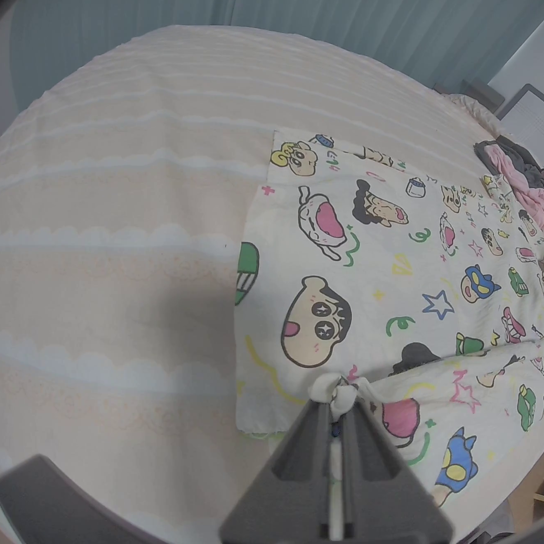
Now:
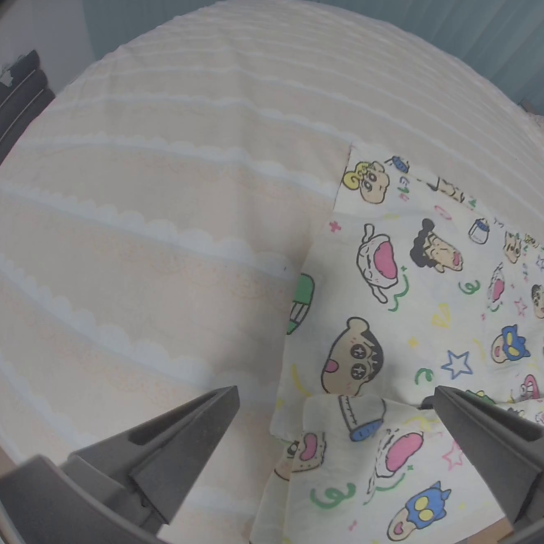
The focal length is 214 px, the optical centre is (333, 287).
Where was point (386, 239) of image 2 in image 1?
[325, 200]
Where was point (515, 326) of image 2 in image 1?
[477, 266]
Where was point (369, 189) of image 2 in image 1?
[298, 164]
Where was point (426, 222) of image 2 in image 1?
[360, 182]
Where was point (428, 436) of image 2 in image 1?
[429, 385]
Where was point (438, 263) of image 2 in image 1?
[383, 219]
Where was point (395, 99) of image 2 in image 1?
[311, 94]
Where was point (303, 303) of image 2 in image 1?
[249, 272]
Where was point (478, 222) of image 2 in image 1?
[412, 181]
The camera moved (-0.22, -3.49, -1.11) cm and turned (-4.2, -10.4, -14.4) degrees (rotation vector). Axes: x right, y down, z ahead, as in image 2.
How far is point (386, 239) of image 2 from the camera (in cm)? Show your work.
In image 1: (325, 200)
Lens distortion: small
Without the rotation = (325, 200) rotated by (4.2, 10.4, 14.4) degrees = (389, 185)
Disparity in y = 185 - 239 = -54 px
Pixels from centre = 185 - 287 = -102 px
Depth = (focal length * move down - pixels from centre * move ahead) / disparity = (214 * (-3.49) - (-102) * (-1.11)) / (-54) = (-746.86 - 113.22) / (-54) = -860.08 / (-54) = 15.9 cm
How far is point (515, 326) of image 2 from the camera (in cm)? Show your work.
In image 1: (477, 266)
Lens distortion: too large to triangulate
Estimated depth ≈ 18.5 cm
